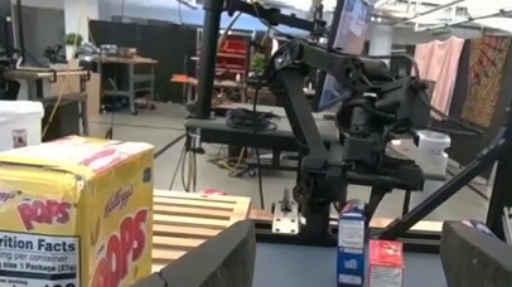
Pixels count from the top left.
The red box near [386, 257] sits 48.3 centimetres from the camera.
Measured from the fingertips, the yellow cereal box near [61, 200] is 9.9 centimetres away.
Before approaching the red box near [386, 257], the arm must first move 7.6 centimetres right and 21.1 centimetres down.
